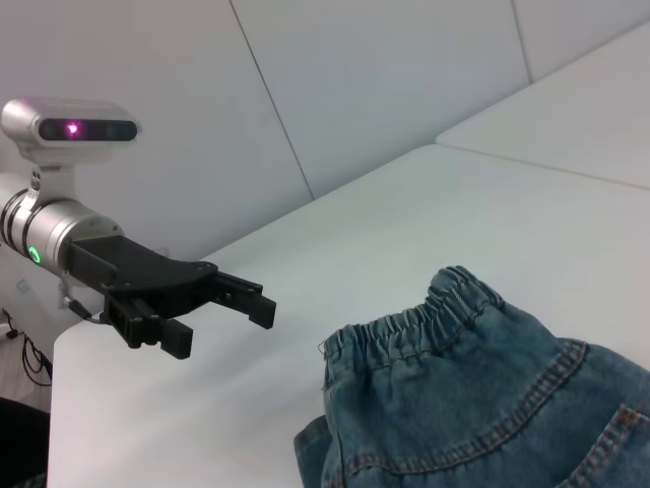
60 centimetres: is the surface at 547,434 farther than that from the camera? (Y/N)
N
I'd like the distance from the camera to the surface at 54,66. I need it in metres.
The depth is 0.737 metres.
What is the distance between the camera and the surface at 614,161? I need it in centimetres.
Its depth is about 64.1 centimetres.
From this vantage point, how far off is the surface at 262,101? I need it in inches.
Around 33.1 inches.
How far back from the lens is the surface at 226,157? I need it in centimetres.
84.5 centimetres or so.
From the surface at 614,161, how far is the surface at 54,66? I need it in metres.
roughly 0.641 metres
